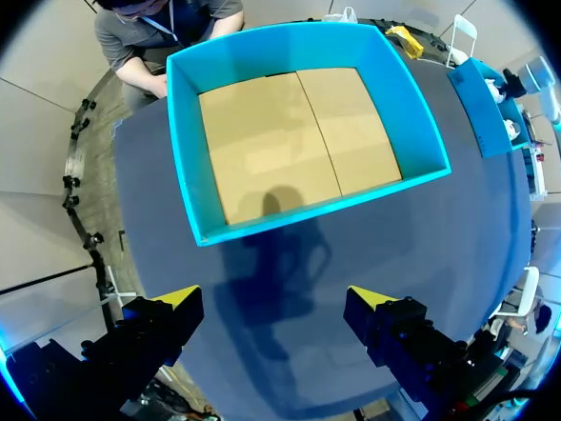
Question: how far away is the surface at column 311, row 146 from the camera in this shot
Answer: 13.9 inches

Question: Which is further into the scene, the surface at column 321, row 177 or the surface at column 426, row 121?
Answer: the surface at column 321, row 177

Question: How do the surface at column 416, row 123 and the surface at column 113, row 207 compare, which is closer to the camera?
Answer: the surface at column 416, row 123

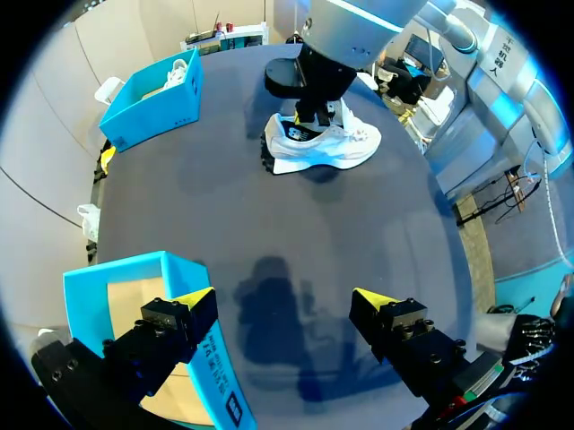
Question: how far away is the surface at column 315, row 59 from the camera in this shot
Answer: 6.6 inches

Question: Which is further into the scene, the surface at column 211, row 214 or the surface at column 425, row 124?
Answer: the surface at column 425, row 124

Question: How do the surface at column 259, row 360 and the surface at column 279, row 172 compare, which is closer to the camera?
Answer: the surface at column 259, row 360

